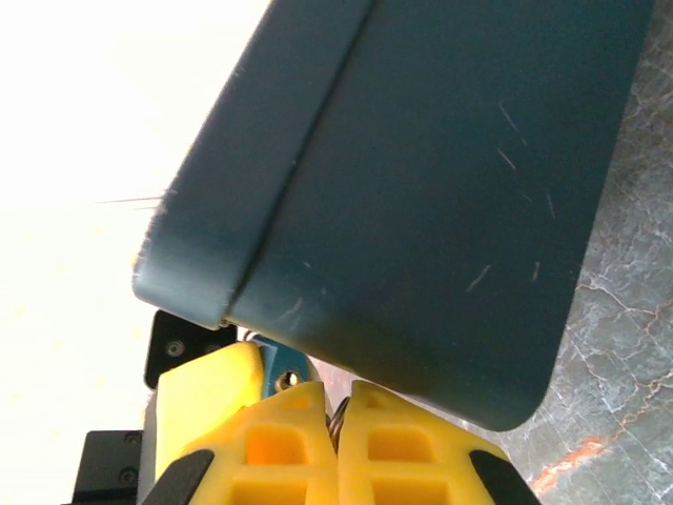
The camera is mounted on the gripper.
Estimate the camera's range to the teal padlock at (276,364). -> 4.6 inches
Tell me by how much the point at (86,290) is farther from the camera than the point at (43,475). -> 4.9 inches
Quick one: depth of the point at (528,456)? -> 6.8 inches
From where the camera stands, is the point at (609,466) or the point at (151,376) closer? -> the point at (609,466)
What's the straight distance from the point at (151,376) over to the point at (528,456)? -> 6.7 inches
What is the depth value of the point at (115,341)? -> 27.8 inches
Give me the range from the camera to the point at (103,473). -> 5.8 inches
